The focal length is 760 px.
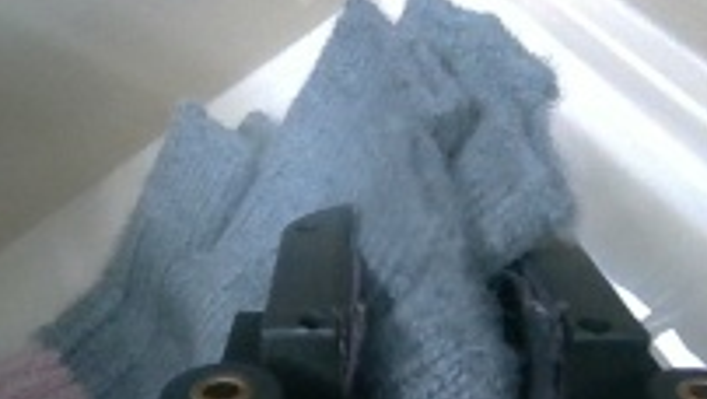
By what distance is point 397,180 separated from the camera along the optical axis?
0.343ft

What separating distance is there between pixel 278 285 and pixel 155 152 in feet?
0.493

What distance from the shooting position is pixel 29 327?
0.205 metres

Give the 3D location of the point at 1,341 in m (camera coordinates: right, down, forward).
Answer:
(-0.096, 0.039, 0.204)

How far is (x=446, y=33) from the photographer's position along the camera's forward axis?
0.131 m

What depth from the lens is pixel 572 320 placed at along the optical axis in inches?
3.02

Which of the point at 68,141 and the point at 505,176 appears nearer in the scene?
the point at 505,176

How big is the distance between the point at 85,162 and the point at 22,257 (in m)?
0.033

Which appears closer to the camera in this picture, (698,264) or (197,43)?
(698,264)

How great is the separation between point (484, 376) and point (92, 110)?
0.153 m

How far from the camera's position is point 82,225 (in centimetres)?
21.7

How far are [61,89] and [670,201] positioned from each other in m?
0.156

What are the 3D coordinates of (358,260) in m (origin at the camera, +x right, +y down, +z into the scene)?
(0.001, 0.008, 0.098)

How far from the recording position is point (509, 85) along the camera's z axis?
0.115 metres

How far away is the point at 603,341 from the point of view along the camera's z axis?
74 mm

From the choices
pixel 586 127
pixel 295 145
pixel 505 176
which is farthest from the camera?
pixel 586 127

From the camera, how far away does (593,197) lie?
0.191m
